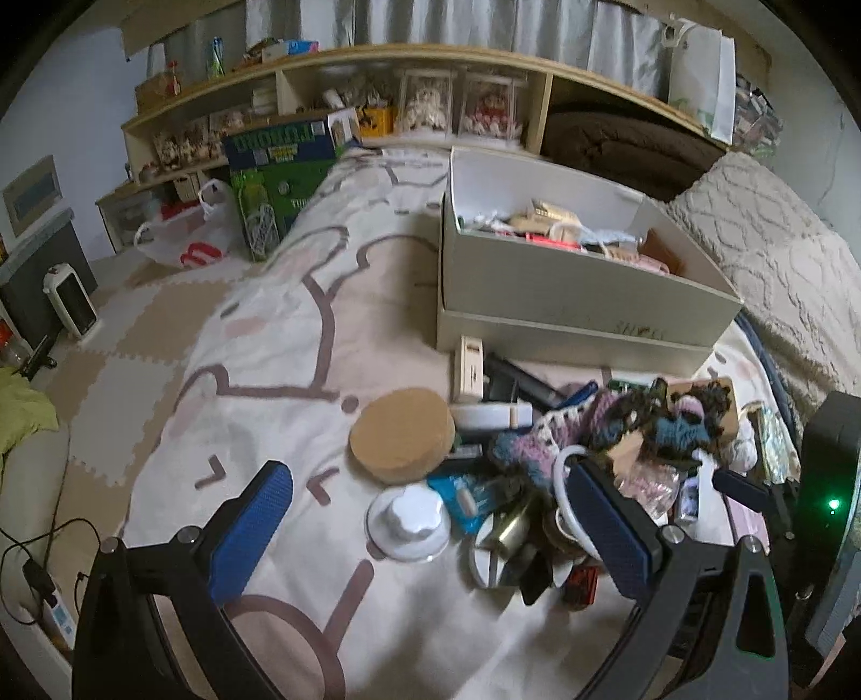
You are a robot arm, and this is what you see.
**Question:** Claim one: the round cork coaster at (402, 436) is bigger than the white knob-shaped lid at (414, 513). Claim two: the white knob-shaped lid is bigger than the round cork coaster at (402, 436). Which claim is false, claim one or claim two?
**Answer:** claim two

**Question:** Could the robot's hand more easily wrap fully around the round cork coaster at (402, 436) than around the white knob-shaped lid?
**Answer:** no

